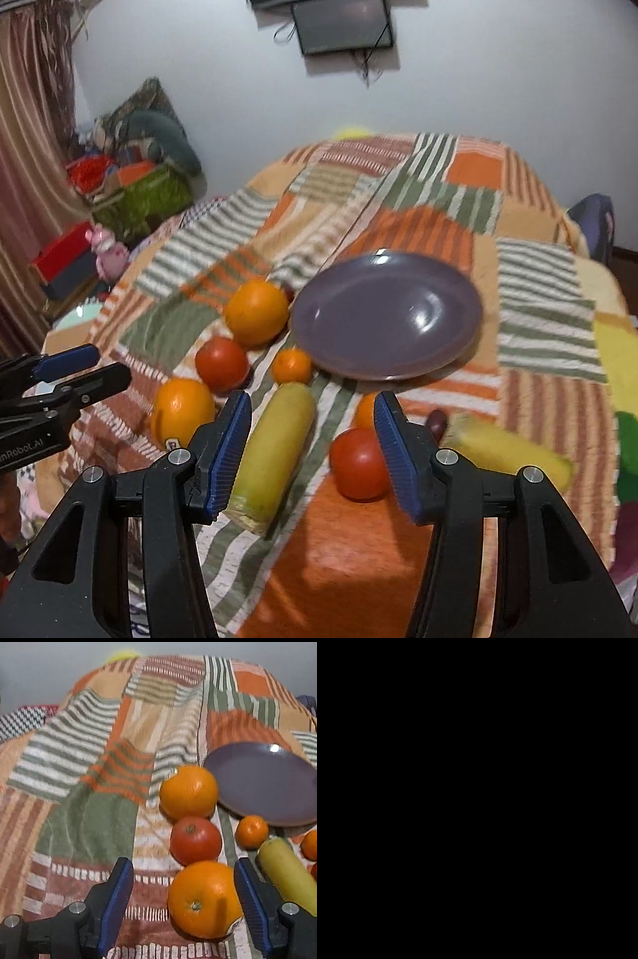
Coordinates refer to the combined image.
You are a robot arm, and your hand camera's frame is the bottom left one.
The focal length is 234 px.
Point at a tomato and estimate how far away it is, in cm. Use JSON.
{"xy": [195, 840], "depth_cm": 20.8}
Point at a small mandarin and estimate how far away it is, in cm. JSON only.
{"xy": [251, 829], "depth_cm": 23.8}
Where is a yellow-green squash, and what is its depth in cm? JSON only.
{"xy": [294, 879], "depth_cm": 18.5}
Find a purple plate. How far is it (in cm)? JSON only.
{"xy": [267, 782], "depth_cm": 33.2}
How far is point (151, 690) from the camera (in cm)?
50.9
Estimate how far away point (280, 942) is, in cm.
6.1
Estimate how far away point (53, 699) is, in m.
1.23
